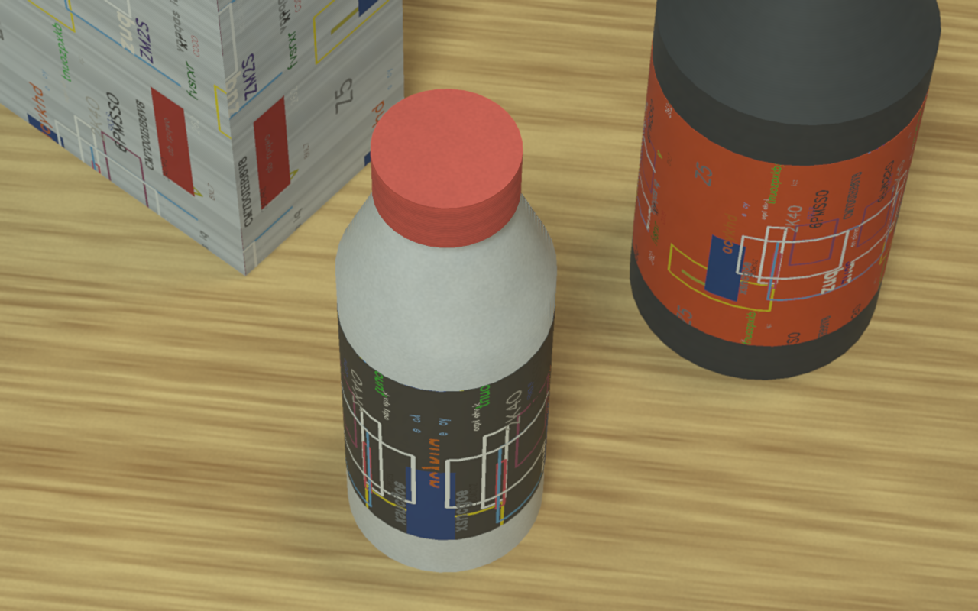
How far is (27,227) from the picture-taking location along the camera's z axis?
2.151 feet

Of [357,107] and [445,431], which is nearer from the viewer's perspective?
[445,431]

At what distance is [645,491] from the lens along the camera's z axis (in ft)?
2.01

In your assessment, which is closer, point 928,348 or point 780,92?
point 780,92

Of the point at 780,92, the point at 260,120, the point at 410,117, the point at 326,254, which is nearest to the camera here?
the point at 410,117

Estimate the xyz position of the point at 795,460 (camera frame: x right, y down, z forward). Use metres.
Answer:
(0.073, 0.037, 0.619)

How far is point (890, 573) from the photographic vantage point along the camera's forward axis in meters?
0.60

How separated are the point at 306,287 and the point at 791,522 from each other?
13.4 centimetres

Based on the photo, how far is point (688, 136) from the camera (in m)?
0.57

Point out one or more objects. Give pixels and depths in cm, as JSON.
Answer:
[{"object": "bottle", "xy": [445, 337], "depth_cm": 52.4}]

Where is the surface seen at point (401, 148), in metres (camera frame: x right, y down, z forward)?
(-0.017, -0.031, 0.508)

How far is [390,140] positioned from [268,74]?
0.10 meters

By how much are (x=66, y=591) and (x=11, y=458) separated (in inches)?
1.55

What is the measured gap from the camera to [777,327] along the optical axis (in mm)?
614

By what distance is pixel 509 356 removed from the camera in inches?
21.03

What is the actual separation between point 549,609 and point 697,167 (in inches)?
4.23

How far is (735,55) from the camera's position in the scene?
1.806ft

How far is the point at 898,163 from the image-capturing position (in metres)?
0.58
